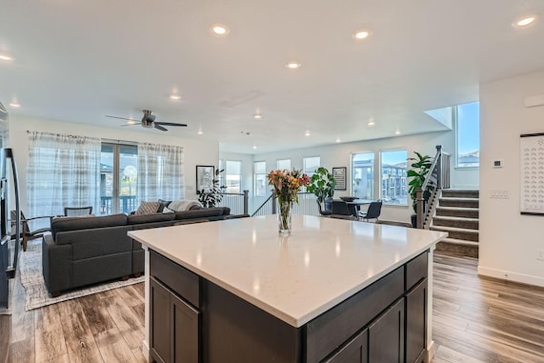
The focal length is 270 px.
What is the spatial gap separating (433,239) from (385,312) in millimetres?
797

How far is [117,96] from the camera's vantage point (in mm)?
4333

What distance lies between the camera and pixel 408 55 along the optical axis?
2762 millimetres

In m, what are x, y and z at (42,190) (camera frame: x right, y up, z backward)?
(-4.78, -0.18, -5.92)

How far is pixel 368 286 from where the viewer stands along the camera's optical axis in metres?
1.27

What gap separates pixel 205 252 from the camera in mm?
1626

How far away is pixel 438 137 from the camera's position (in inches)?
277

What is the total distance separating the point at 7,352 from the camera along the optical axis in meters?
1.62

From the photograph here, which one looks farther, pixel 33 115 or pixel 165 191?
pixel 165 191

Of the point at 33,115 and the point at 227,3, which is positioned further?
the point at 33,115

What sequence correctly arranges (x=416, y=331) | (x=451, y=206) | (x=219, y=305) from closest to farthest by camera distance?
(x=219, y=305) < (x=416, y=331) < (x=451, y=206)

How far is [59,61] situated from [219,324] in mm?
3355

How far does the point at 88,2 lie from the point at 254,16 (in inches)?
47.7

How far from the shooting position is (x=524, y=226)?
3.23 meters

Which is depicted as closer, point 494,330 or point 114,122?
point 494,330

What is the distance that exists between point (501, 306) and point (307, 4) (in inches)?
134

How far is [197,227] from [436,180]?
5.66 metres

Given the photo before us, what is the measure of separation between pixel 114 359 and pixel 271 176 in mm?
1785

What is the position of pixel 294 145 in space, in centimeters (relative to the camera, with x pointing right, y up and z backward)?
(81, 126, -949)

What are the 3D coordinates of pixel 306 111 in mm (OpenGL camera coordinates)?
(644, 1289, -5044)

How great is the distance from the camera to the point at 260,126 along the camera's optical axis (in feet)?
20.8

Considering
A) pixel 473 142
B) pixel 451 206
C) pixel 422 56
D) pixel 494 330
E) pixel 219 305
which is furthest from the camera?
pixel 473 142

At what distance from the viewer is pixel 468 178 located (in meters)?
6.69
